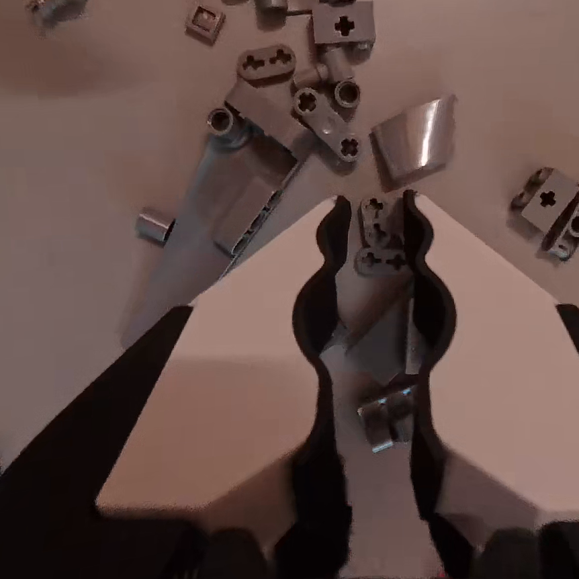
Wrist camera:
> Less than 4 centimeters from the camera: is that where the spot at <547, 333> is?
no
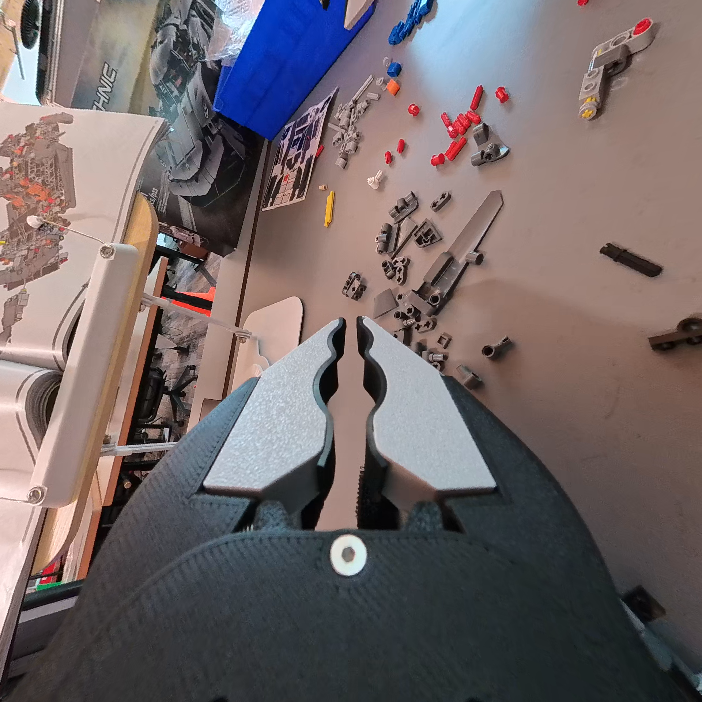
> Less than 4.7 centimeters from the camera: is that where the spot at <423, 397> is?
no
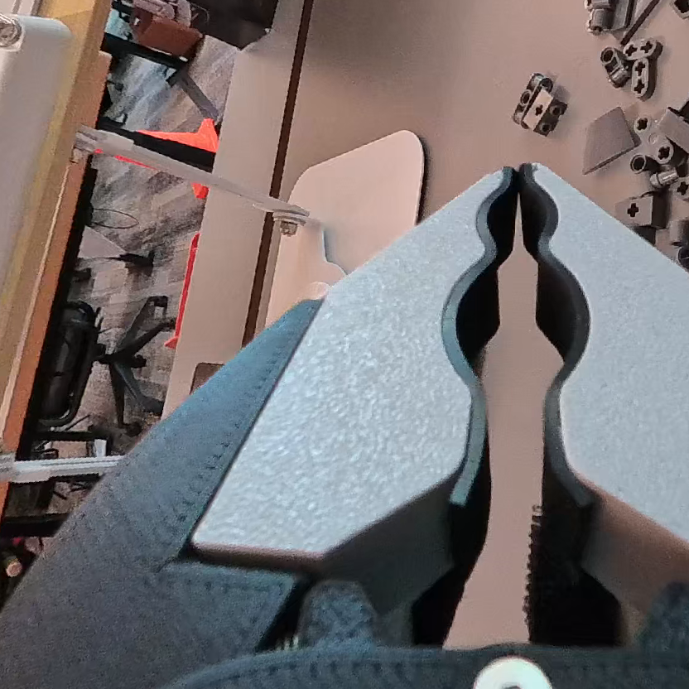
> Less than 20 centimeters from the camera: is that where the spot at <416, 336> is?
yes
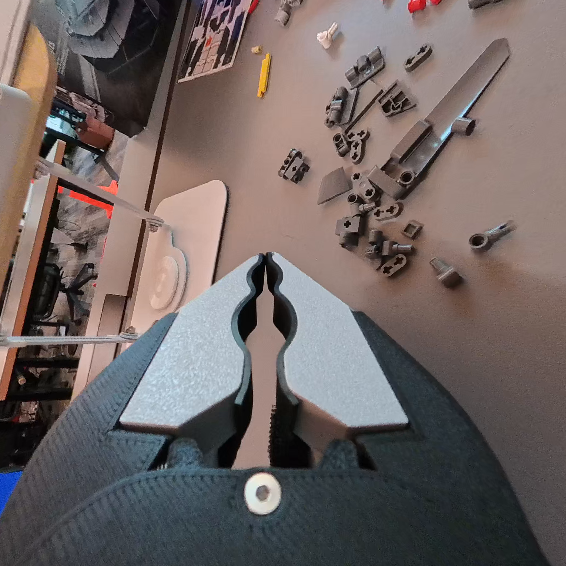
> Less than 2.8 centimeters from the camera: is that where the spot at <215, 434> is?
no
